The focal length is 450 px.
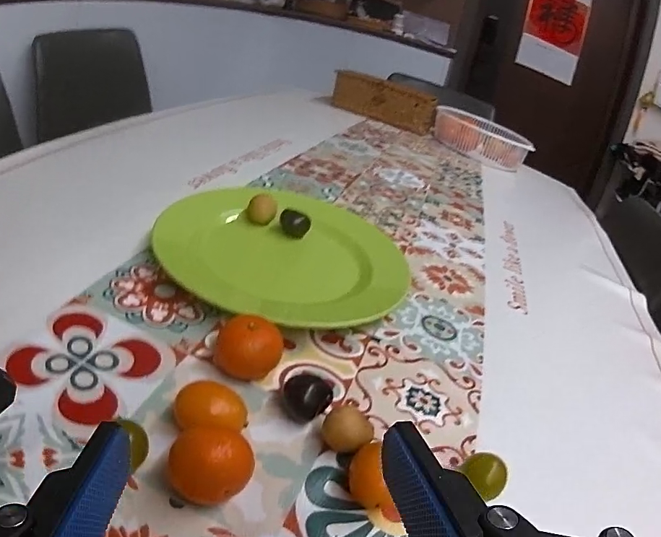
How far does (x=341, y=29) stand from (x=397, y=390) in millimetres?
1976

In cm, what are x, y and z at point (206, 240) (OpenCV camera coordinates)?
(-10.6, -2.5, 37.2)

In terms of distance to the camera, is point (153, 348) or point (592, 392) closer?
point (153, 348)

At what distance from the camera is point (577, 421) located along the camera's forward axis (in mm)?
304

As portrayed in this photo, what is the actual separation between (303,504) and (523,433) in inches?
6.76

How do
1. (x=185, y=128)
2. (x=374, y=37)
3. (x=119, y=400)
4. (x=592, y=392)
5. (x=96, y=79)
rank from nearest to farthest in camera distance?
(x=119, y=400) → (x=592, y=392) → (x=185, y=128) → (x=96, y=79) → (x=374, y=37)

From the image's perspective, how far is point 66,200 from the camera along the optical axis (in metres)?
0.396

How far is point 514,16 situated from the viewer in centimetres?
196.6

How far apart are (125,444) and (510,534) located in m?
0.098

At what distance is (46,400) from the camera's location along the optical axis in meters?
0.201

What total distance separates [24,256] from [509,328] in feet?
1.412

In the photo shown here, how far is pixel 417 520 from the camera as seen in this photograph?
90 mm

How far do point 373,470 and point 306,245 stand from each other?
0.802 ft

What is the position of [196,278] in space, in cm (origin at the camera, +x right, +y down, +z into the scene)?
(-9.4, 0.7, 30.4)

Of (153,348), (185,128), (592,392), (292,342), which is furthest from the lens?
(185,128)

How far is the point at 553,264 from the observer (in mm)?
568

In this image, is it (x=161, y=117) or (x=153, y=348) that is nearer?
(x=153, y=348)

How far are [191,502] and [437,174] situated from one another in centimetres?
70.2

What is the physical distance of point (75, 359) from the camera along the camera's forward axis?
0.761 feet

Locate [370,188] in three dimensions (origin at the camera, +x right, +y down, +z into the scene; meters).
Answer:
(0.057, -0.111, 0.608)

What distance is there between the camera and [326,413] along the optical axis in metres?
0.254

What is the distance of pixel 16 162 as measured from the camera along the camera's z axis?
444 millimetres

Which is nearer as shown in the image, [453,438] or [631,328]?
[453,438]
